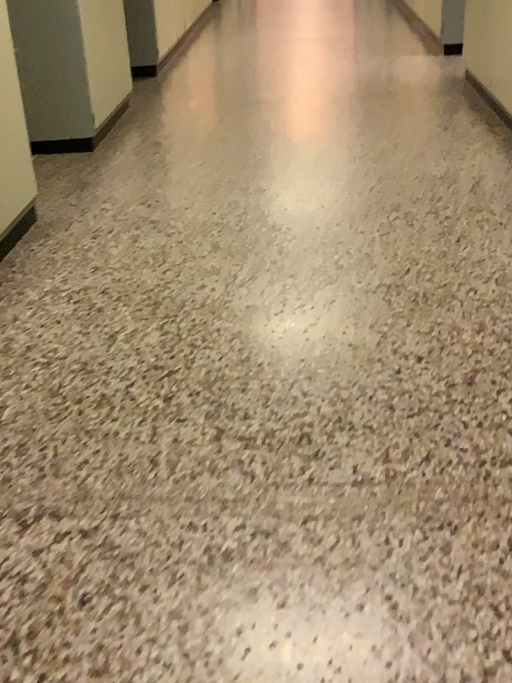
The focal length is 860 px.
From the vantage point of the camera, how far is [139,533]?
2.18 metres

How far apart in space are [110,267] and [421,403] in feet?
5.43

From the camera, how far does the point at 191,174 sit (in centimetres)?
492

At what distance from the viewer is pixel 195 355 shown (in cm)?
300

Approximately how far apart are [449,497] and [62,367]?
1389mm

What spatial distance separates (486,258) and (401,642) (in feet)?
6.97

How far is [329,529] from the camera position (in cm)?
217

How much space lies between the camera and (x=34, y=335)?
3.17m

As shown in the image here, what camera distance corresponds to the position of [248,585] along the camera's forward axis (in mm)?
2009

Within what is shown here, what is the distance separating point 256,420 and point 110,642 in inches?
36.1

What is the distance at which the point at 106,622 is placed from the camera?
75.7 inches

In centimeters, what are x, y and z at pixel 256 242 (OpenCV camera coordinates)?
(0, -46, 393)

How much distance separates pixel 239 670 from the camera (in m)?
1.80

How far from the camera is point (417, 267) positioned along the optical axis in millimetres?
3585

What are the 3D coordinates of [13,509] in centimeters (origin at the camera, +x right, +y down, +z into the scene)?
(-64, 44, 228)

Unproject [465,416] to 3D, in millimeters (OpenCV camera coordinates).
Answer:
(627, 221, 2599)
